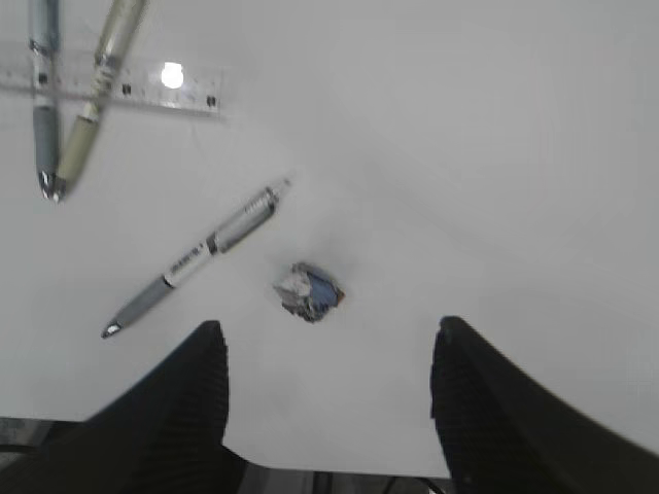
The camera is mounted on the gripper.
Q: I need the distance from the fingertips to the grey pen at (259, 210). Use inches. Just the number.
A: 7.4
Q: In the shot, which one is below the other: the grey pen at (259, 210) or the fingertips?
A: the fingertips
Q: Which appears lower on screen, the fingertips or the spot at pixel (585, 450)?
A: the spot at pixel (585, 450)
